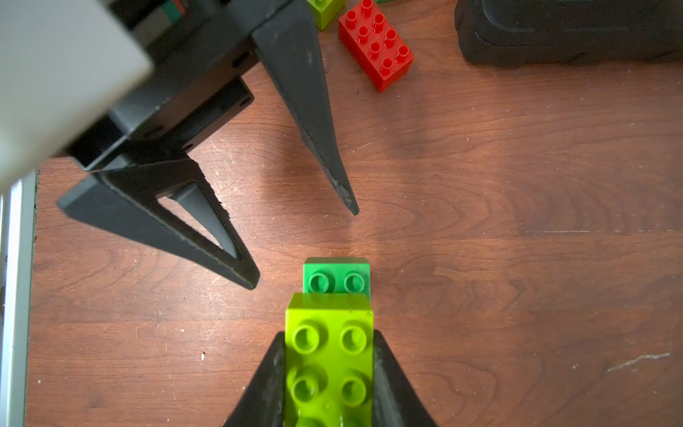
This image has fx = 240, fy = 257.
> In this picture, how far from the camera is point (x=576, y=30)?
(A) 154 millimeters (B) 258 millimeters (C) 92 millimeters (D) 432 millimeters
A
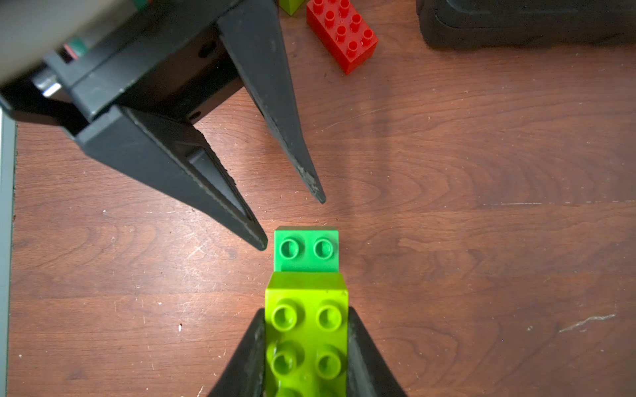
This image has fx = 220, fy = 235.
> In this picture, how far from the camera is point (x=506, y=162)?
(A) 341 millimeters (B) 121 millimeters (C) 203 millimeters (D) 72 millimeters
C
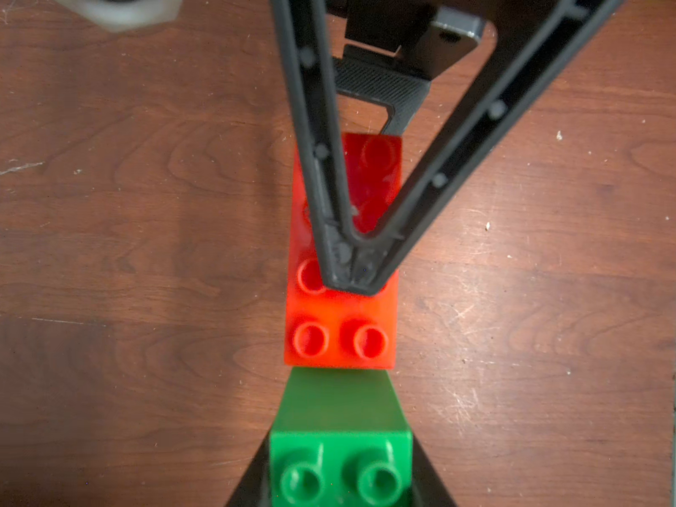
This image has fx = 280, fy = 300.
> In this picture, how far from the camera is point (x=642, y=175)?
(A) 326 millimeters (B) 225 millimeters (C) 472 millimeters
B
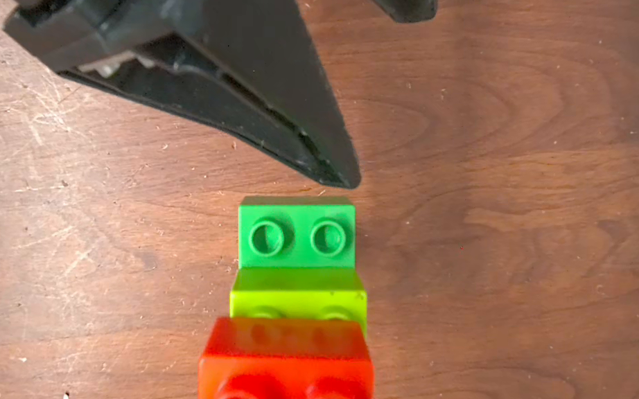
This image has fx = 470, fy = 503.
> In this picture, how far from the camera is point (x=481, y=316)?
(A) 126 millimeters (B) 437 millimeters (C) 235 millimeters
C
